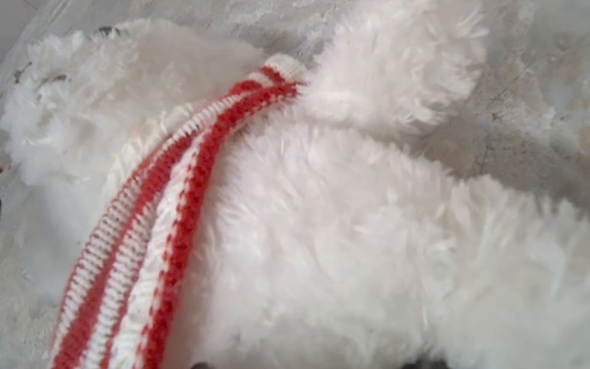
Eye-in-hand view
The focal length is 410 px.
**What distance separates the spot at pixel column 349, row 141 from the camera? I need it in cm. Digits only.**
11.8

**Identify the one closer to the camera: the spot at pixel column 86, row 136 or the spot at pixel column 158, row 272.**
spot at pixel column 158, row 272

**Is the spot at pixel column 293, row 304 less than 20 cm away from where the picture was taken? Yes or no?**
Yes.

**Give me the depth of the spot at pixel column 145, row 358. I need it in cm. Digits only.**
9.4

